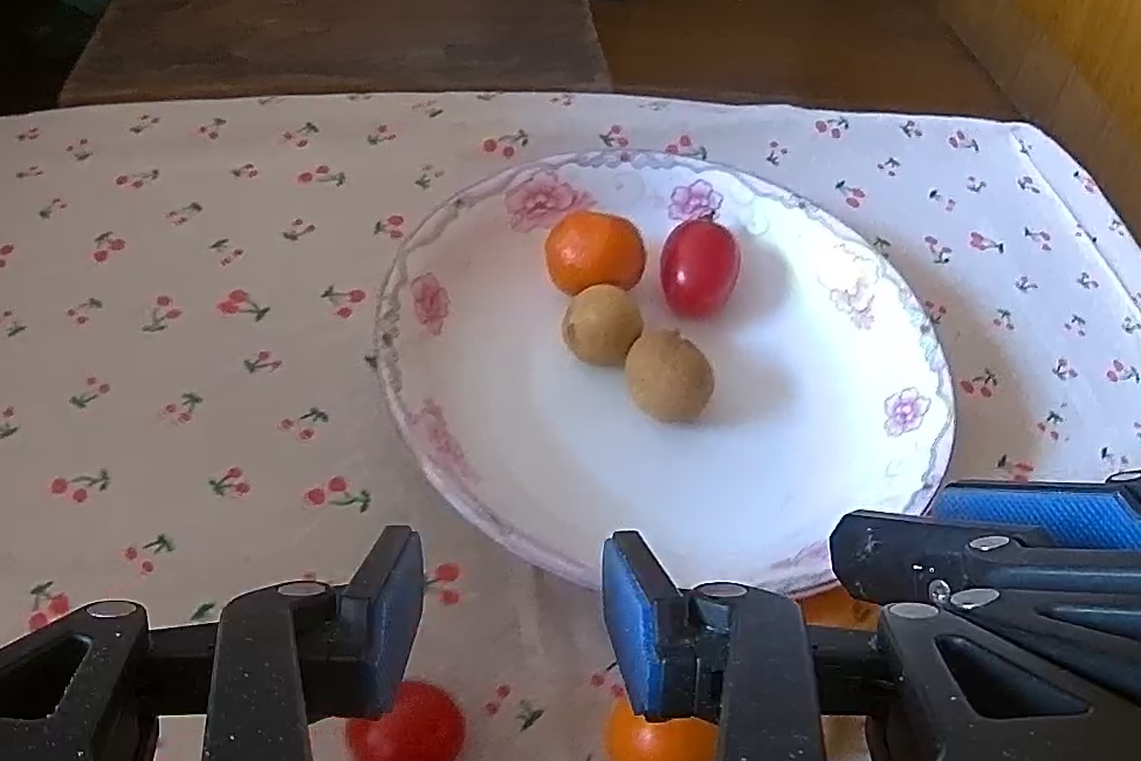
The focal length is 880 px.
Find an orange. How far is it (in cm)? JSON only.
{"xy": [590, 247], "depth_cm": 28.6}
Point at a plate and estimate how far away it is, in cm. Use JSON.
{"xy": [830, 410], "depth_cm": 28.2}
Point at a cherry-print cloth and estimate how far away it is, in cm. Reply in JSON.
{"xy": [102, 374], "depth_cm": 27.1}
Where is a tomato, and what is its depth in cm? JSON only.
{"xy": [414, 738], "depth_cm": 19.0}
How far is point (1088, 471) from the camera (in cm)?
27.8
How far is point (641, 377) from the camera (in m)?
0.263
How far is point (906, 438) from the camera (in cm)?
25.7
